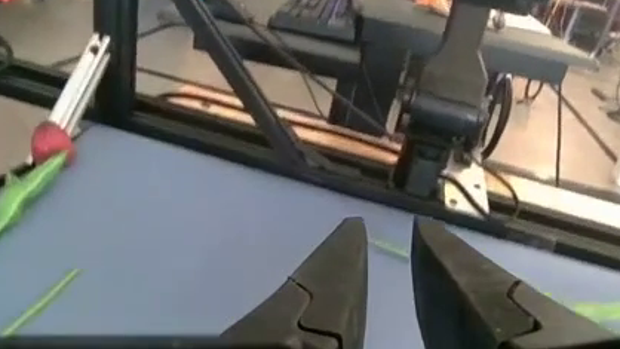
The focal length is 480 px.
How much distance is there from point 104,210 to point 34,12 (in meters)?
3.857

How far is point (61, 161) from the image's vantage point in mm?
454

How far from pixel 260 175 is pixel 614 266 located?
402 millimetres

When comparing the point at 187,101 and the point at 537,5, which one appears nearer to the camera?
the point at 537,5

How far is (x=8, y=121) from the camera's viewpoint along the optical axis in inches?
86.09

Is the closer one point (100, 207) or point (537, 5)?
point (537, 5)

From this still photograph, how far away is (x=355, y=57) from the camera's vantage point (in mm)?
919

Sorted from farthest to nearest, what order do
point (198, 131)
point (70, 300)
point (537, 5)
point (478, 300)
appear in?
point (198, 131) > point (70, 300) > point (537, 5) > point (478, 300)

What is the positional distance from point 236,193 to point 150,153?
115mm

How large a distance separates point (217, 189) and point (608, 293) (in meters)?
0.409

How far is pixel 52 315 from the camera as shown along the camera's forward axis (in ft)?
1.098

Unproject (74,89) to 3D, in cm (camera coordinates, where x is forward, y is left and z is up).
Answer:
(51.6, 24.6, 8.9)

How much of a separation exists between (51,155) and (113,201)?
0.071 m

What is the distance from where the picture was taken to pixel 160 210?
45.8 centimetres

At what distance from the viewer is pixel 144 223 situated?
0.437 meters

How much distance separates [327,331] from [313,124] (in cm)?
58.5

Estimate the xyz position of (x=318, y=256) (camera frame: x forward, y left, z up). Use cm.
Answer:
(8.3, -0.2, -1.4)

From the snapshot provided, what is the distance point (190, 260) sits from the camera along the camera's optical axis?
1.327 feet

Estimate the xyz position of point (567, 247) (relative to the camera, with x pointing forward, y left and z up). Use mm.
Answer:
(507, -283, -80)

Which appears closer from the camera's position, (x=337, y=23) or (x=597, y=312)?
(x=597, y=312)

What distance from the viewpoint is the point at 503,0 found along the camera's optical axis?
310 mm

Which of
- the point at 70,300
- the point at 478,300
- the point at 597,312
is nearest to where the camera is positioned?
the point at 478,300

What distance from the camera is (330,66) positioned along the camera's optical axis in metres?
0.902
